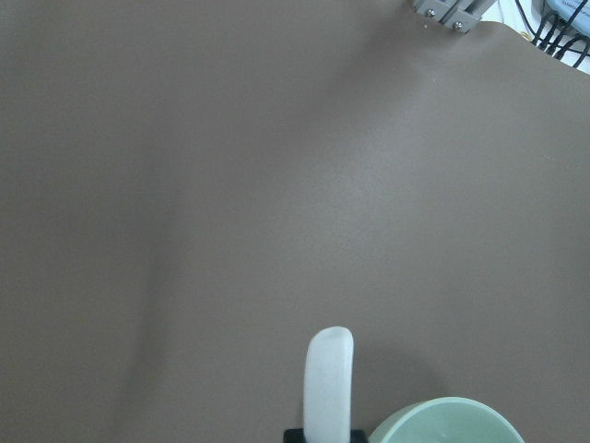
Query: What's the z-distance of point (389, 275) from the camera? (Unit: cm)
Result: 34.6 cm.
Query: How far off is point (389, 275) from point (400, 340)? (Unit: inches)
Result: 2.0 in.
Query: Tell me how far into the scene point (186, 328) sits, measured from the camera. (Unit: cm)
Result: 28.8 cm.
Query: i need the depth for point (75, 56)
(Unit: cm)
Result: 31.4 cm.
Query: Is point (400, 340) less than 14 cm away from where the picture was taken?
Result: No.
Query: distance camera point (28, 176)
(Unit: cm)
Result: 28.2 cm.
